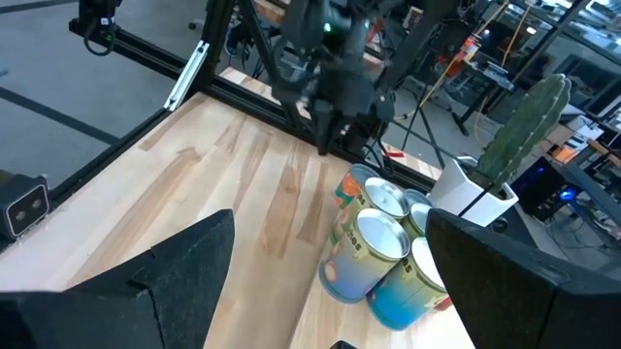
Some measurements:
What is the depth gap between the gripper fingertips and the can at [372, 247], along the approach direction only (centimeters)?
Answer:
19 centimeters.
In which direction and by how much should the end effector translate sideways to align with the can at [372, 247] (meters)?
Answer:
Right by 0.06 meters.
